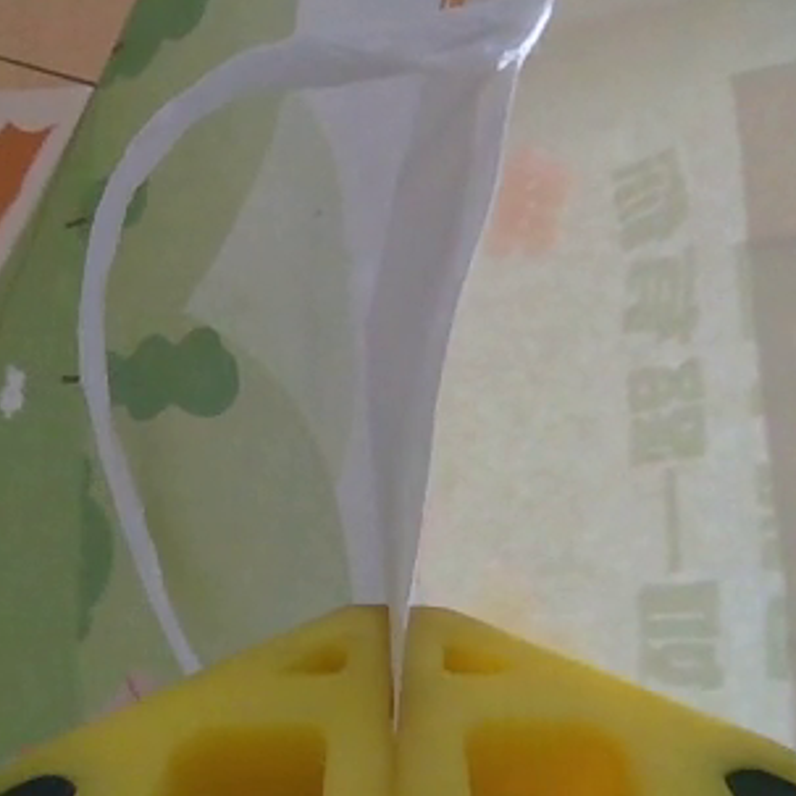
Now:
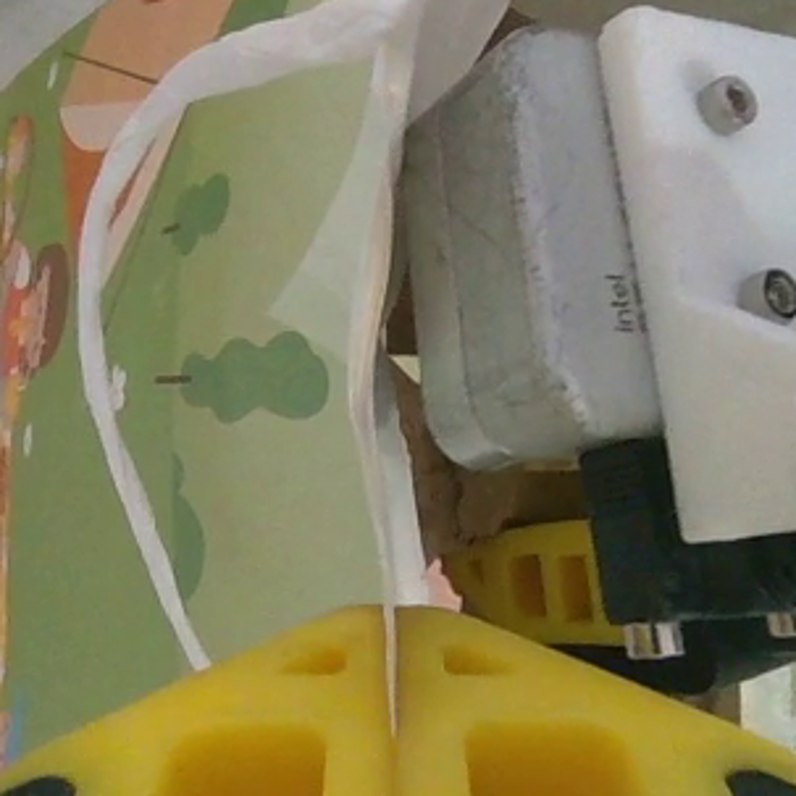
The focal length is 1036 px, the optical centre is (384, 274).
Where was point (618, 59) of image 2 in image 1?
moved
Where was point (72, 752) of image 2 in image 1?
on the gripper
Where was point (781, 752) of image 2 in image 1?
on the gripper
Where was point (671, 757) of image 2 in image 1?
on the gripper
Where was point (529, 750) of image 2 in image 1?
on the gripper
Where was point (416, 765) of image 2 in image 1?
on the gripper
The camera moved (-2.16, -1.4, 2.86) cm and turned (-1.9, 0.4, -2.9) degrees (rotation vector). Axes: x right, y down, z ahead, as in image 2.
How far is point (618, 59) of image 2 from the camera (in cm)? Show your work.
In image 1: it moved, so can't triangulate
Depth by eye ≈ 10.0 cm
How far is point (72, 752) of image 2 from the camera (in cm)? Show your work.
In image 1: it moves with the camera, so can't triangulate
Depth by eye ≈ 6.6 cm
